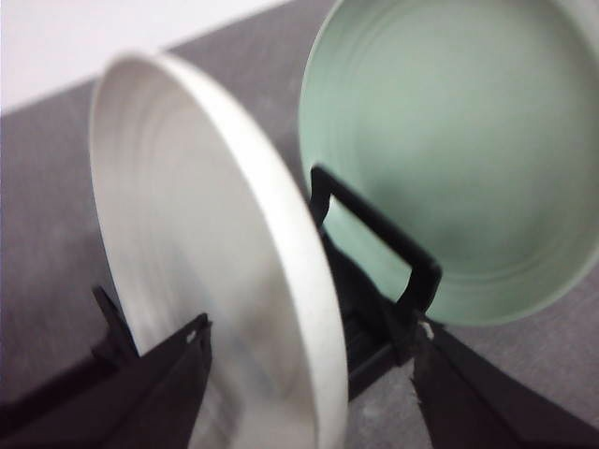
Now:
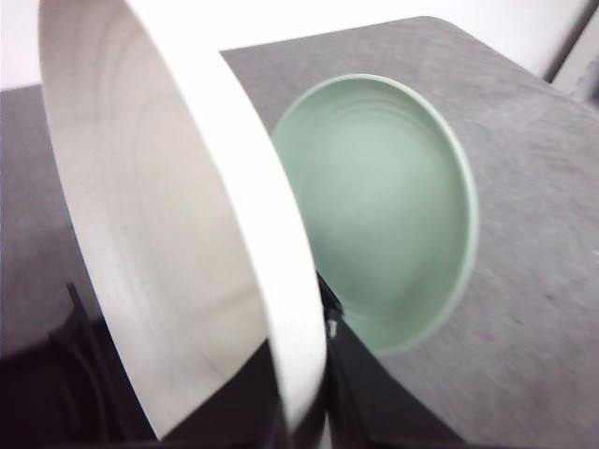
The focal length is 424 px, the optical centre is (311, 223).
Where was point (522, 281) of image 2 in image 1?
out of view
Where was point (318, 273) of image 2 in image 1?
[392, 230]
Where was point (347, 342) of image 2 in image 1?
on the gripper
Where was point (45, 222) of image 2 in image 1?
[79, 227]
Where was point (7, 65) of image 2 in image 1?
[24, 76]
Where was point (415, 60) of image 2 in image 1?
out of view
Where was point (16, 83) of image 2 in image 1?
[37, 94]
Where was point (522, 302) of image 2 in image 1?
out of view
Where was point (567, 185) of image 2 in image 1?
out of view
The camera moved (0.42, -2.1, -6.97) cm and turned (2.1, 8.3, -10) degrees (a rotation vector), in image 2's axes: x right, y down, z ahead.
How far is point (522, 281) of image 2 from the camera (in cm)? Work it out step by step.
Match in image 1: out of view, so can't triangulate
Estimated depth ≈ 44.2 cm
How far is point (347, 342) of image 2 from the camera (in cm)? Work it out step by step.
Match in image 1: it moves with the camera, so can't triangulate
Estimated depth ≈ 10.5 cm
